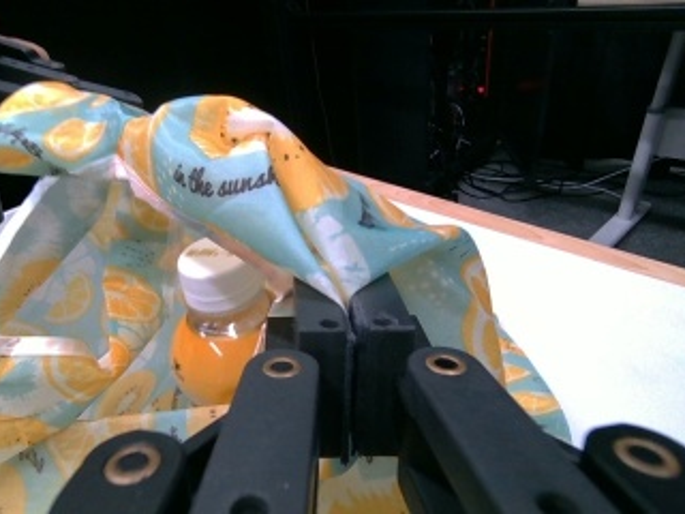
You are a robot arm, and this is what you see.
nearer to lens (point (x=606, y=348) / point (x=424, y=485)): Point (x=424, y=485).
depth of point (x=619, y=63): 69 in.
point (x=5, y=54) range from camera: 9 in.
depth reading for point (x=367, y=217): 4 in.
